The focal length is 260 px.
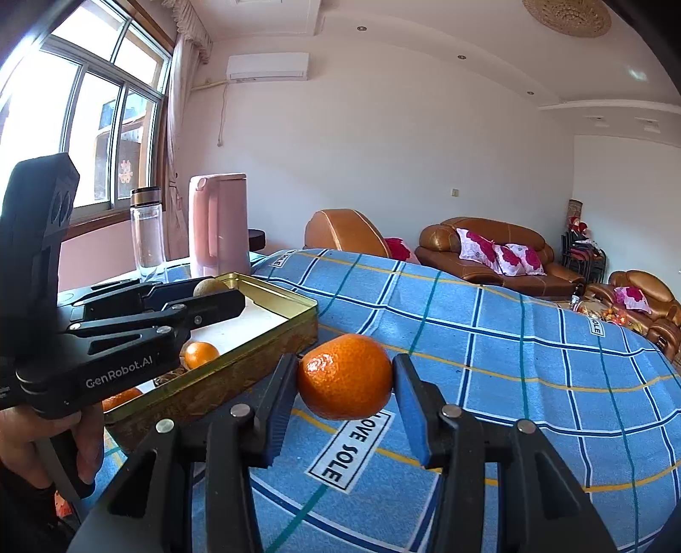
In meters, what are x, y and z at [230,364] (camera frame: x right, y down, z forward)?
(-0.104, 0.065, 0.217)

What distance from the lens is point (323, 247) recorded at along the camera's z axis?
155.6cm

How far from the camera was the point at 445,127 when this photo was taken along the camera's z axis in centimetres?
231.6

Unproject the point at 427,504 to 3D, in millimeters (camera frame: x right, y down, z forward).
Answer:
(60, 151, 134)

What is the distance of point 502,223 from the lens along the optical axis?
262.8cm

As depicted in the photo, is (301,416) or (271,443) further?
(301,416)

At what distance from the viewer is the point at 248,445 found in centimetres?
6.1

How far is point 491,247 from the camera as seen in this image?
224.2 cm

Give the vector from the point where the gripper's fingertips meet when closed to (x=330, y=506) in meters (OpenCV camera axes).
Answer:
(-0.010, 0.110, 0.005)

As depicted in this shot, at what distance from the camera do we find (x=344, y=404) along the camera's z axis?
0.328ft

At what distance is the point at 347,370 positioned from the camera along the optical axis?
104 millimetres

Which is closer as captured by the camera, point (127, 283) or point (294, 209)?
point (127, 283)

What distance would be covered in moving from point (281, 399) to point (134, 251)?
47.5 centimetres

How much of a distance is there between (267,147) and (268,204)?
0.578 metres

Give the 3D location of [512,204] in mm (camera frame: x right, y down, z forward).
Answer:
(2200, -1153, 2743)

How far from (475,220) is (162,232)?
9.594 feet

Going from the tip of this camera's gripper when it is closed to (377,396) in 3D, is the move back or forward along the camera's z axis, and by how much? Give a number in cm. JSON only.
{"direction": "back", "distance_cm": 2.7}

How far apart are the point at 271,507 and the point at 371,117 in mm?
2832

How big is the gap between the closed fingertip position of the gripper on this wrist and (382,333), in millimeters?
241

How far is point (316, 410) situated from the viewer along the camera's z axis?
0.349 ft

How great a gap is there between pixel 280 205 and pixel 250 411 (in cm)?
256.2

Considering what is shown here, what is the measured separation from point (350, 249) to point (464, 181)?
2.132 m

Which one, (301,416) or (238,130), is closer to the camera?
(301,416)

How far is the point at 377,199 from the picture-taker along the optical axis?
253.0 cm

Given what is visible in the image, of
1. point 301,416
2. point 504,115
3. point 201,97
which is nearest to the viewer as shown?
point 301,416

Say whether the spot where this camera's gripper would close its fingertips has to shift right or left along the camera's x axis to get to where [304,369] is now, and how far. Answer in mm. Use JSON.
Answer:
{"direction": "left", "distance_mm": 18}

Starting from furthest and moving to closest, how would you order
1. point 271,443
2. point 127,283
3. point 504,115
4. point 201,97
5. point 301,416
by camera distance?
1. point 504,115
2. point 201,97
3. point 301,416
4. point 127,283
5. point 271,443
